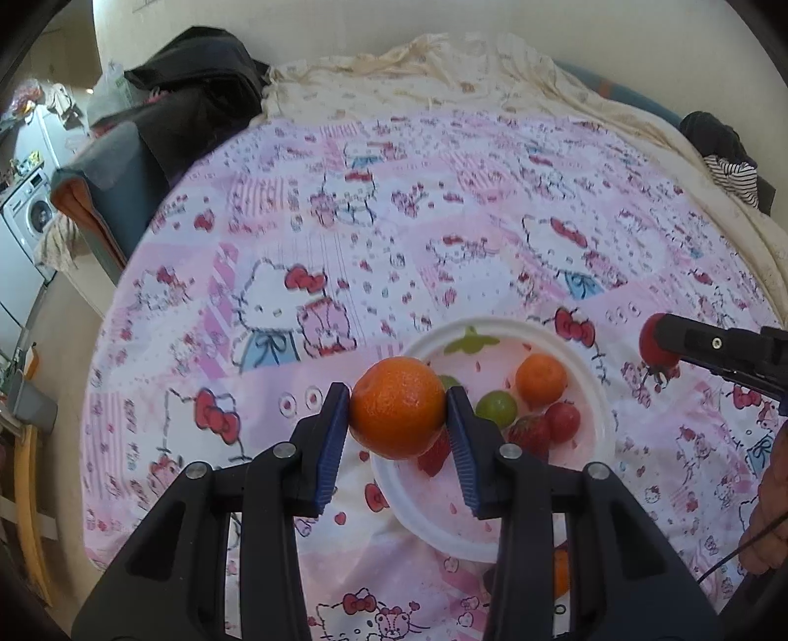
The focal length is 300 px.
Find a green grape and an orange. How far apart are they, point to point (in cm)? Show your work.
Green grape: pixel (496, 405), depth ≈ 20.8 cm
Orange: pixel (397, 407), depth ≈ 10.3 cm
Offset across the image ≈ 8.1 cm
Depth offset = 20.8 - 10.3 = 10.5 cm
Total distance = sqrt(offset across the image^2 + depth offset^2) = sqrt(8.1^2 + 10.5^2) = 13.3 cm
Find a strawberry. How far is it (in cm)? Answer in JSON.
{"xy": [530, 433], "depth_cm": 19.1}
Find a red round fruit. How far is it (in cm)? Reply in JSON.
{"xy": [563, 420], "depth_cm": 20.0}
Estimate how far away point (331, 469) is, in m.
0.080
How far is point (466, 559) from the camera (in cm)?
14.1
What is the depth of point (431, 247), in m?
0.326
